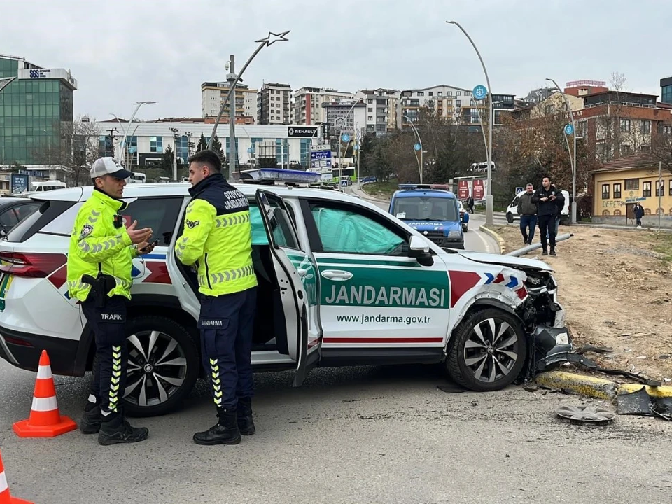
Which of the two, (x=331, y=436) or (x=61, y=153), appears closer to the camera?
(x=331, y=436)

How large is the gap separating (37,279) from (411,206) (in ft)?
46.0

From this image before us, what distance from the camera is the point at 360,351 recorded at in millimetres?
5882

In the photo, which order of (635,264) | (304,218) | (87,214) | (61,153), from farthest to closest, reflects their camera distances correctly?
(61,153) > (635,264) > (304,218) > (87,214)

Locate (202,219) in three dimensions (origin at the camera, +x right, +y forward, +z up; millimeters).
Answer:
(-864, 4702, 211)

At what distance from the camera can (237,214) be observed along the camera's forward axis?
4.90 metres

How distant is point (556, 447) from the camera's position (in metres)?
4.93

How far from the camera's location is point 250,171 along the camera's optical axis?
6709mm

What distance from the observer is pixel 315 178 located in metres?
6.76

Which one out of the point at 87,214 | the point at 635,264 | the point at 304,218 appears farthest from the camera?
the point at 635,264

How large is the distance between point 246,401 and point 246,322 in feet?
1.98

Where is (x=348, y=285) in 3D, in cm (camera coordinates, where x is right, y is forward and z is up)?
(10, 585, -27)

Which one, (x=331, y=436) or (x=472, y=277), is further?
(x=472, y=277)

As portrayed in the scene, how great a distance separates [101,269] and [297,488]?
1.91 metres

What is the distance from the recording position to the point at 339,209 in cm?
612

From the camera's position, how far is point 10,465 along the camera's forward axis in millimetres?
4580

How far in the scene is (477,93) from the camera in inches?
1473

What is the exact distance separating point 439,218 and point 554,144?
155ft

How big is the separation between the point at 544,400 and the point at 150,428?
10.5 feet

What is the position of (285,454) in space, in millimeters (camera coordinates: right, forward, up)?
(-330, 4786, -1337)

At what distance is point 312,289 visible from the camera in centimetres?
541

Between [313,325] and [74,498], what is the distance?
2075mm
